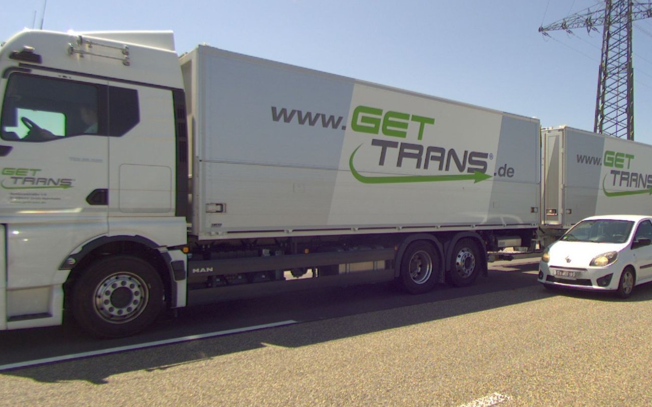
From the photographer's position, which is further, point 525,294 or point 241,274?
point 525,294

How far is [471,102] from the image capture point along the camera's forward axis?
32.1ft

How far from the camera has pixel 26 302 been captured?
5975 mm

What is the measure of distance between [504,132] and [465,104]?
1403mm

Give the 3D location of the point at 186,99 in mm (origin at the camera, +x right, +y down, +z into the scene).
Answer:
(-1942, -1414, 7395)

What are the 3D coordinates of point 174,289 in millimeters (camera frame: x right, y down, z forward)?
(-2025, 1124, 7036)

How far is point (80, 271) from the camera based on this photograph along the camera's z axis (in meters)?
6.45

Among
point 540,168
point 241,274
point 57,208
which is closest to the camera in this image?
point 57,208

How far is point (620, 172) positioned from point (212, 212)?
12.0 metres

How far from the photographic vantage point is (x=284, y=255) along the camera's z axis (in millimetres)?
8264

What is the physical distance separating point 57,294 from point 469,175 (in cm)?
725

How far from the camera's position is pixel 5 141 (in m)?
5.77

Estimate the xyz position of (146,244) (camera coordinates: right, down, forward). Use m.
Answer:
(-2.29, 0.51, 6.80)

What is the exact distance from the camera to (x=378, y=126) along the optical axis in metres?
8.59

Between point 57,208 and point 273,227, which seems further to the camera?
point 273,227

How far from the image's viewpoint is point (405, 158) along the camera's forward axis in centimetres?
888

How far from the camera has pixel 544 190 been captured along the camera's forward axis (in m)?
12.5

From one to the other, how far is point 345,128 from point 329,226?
1.58 metres

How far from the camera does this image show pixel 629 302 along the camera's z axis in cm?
784

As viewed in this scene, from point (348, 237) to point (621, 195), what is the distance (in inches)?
367

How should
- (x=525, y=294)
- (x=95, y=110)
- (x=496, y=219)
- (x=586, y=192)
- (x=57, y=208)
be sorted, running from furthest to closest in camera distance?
(x=586, y=192)
(x=496, y=219)
(x=525, y=294)
(x=95, y=110)
(x=57, y=208)

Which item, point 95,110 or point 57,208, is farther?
point 95,110

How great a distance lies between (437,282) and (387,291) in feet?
5.28
